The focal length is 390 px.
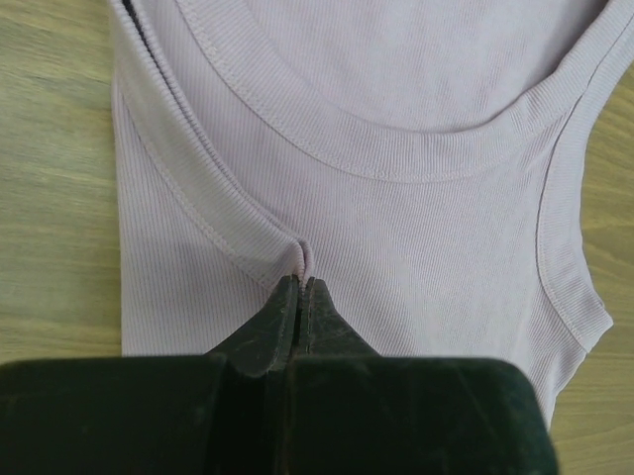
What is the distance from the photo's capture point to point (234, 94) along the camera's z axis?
154 millimetres

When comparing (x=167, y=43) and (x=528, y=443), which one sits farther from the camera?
(x=167, y=43)

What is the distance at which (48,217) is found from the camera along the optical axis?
0.139 m

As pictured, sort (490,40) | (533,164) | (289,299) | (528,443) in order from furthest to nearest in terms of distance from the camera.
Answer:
(533,164) → (490,40) → (289,299) → (528,443)

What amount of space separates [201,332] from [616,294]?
292mm

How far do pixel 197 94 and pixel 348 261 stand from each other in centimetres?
9.9

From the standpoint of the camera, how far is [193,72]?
0.478 ft

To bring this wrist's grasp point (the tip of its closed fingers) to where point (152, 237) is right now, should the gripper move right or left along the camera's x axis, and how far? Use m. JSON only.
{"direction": "left", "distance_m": 0.060}

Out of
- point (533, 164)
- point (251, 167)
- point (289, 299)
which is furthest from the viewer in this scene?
point (533, 164)

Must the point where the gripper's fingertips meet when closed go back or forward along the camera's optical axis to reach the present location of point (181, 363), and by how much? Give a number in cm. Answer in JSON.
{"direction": "back", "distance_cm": 11.6}

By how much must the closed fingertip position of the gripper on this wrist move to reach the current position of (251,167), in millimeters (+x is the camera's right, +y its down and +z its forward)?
(-23, -48, 13)

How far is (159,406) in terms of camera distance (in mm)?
31

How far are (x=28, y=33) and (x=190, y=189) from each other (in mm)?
70

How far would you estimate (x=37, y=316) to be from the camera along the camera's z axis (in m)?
0.145

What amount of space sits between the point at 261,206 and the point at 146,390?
0.138 meters

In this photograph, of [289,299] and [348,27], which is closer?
[289,299]

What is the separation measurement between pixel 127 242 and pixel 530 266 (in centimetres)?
21.9

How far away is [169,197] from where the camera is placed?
15.2 cm

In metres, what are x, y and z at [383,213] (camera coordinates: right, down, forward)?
(0.032, -0.015, 0.192)

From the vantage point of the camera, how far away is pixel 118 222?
0.485 feet

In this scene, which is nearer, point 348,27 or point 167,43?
point 167,43

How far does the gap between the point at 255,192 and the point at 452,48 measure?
11.8 cm

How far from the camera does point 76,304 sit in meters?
0.149

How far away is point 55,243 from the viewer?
0.142m

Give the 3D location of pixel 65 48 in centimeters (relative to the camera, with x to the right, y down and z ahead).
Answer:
(-8.6, -6.6, 13.0)

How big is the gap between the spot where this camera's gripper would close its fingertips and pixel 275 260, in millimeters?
24

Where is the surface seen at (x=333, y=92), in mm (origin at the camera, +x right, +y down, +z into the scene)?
(6, -66, 170)
